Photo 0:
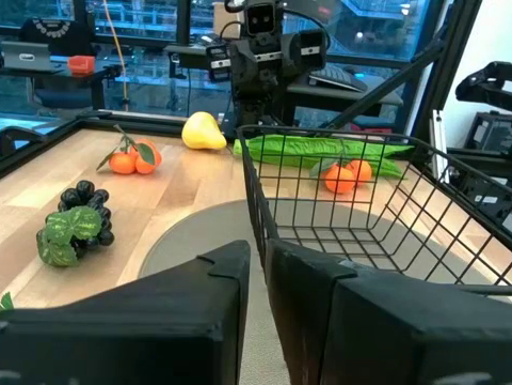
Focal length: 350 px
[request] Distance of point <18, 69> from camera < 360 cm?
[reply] Yes
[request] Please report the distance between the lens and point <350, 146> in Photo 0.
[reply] The scene depth at point <350, 146> in Photo 0 is 62.5 cm.
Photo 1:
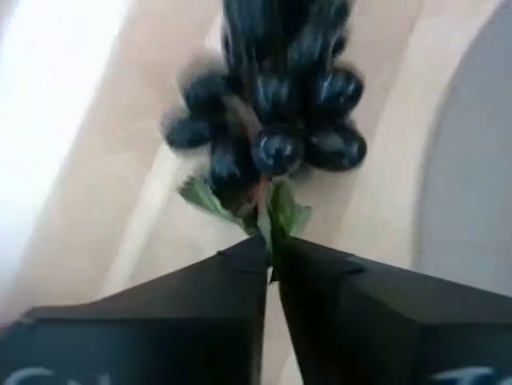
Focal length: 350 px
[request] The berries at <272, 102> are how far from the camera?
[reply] The distance between the lens and the berries at <272, 102> is 12.7 cm.
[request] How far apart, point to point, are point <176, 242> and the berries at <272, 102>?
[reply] The 3D distance between point <176, 242> and the berries at <272, 102> comes to 8.8 cm.
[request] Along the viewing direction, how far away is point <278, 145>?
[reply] Relative to the camera, point <278, 145> sits at a depth of 11.9 cm.
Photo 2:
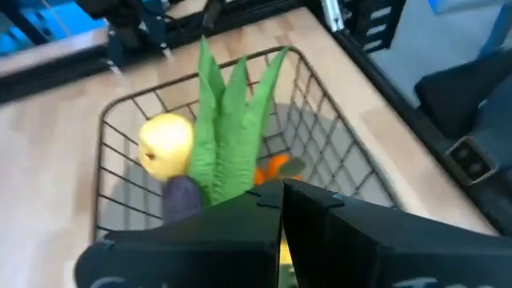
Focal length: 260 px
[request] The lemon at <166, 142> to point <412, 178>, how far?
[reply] Taking depth into account, the lemon at <166, 142> and point <412, 178> are 30.2 cm apart.
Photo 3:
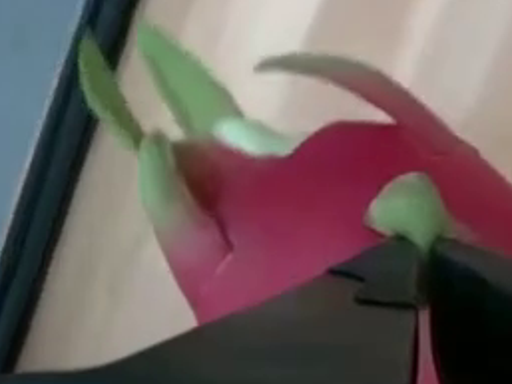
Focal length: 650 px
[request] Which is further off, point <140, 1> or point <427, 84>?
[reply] Given point <140, 1> and point <427, 84>, the farther one from the lens is point <140, 1>.
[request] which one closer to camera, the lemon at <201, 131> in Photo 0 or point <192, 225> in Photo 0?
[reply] Of point <192, 225> in Photo 0 and the lemon at <201, 131> in Photo 0, the one nearer the lens is point <192, 225> in Photo 0.
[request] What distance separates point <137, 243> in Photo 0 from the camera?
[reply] From the lens, point <137, 243> in Photo 0 is about 39.8 cm away.
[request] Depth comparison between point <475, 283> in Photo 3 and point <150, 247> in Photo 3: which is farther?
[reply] Of the pair point <475, 283> in Photo 3 and point <150, 247> in Photo 3, the one farther out is point <150, 247> in Photo 3.
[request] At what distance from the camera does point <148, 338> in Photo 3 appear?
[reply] From the lens, point <148, 338> in Photo 3 is about 38.6 cm away.
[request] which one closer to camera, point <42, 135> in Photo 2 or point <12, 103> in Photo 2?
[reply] In the depth comparison of point <42, 135> in Photo 2 and point <12, 103> in Photo 2, the closer one is point <42, 135> in Photo 2.
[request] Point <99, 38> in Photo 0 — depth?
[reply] The camera sees point <99, 38> in Photo 0 at a depth of 276.3 cm.
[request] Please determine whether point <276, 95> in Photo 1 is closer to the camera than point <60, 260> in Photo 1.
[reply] Yes
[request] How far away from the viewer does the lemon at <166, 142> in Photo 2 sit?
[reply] By my estimate, the lemon at <166, 142> in Photo 2 is 26.6 cm from the camera.
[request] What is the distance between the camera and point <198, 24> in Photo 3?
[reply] Point <198, 24> in Photo 3 lies at roughly 36.8 cm from the camera.
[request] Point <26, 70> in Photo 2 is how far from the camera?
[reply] Point <26, 70> in Photo 2 has a depth from the camera of 57.3 cm.
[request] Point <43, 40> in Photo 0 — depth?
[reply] From where the picture was taken, point <43, 40> in Photo 0 is about 267.4 cm away.
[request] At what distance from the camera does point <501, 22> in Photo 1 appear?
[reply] Seen from the camera, point <501, 22> in Photo 1 lies at a depth of 17.2 cm.
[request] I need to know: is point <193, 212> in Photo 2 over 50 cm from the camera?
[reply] No
